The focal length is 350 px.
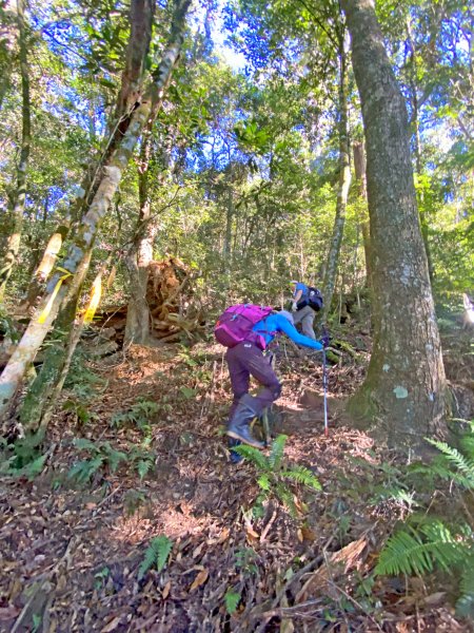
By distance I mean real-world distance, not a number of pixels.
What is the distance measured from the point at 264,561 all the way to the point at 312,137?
461 inches

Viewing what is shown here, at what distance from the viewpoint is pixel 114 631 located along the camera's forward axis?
2.94 m

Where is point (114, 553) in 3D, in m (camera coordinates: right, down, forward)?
(-1.23, 2.36, 3.48)

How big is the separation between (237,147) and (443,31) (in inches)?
340

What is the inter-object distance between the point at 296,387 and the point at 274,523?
2.77 meters

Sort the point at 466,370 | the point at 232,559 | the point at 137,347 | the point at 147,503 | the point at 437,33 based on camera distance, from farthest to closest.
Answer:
the point at 437,33 → the point at 137,347 → the point at 466,370 → the point at 147,503 → the point at 232,559

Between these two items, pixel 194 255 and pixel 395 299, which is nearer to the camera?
pixel 395 299

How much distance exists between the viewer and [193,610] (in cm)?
299

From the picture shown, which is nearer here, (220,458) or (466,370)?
(220,458)

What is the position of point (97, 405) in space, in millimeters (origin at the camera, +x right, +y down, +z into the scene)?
(-2147, 1369, 5359)

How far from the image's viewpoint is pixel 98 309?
912 centimetres

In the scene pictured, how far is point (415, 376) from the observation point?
4.35 m

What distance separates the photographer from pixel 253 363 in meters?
4.63

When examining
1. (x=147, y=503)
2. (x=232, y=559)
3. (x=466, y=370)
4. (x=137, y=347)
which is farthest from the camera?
(x=137, y=347)

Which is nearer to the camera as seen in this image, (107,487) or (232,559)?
(232,559)

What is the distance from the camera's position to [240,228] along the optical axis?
19.1 m

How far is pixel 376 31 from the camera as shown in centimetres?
531

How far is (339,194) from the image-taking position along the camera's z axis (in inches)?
356

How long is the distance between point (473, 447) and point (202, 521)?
2.84m

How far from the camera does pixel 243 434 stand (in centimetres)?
449

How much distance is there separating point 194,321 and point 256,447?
4274mm

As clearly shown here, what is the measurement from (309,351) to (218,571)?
484cm

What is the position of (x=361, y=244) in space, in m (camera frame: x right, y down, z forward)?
(6.19, -3.58, 17.28)
